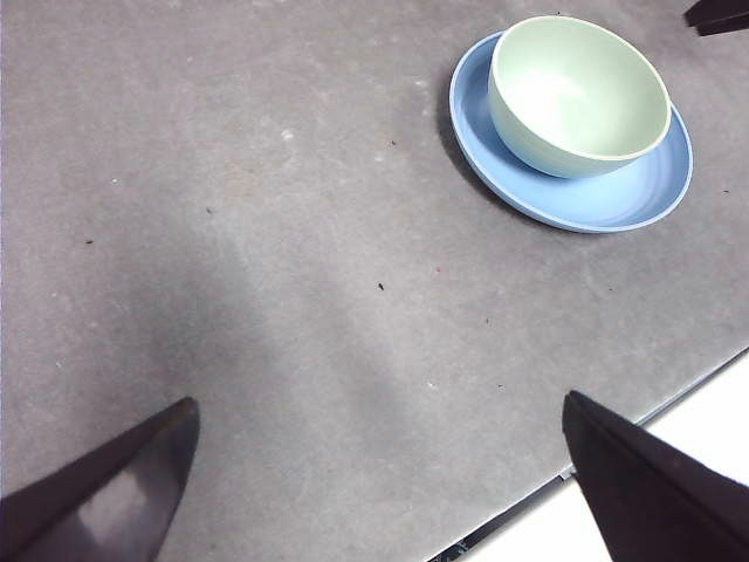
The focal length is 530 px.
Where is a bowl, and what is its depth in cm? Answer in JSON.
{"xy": [581, 104], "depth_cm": 45.8}
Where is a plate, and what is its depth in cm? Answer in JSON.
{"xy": [633, 196], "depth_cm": 42.1}
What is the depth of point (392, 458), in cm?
30.4
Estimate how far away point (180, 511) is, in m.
0.274
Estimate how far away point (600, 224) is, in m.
0.397
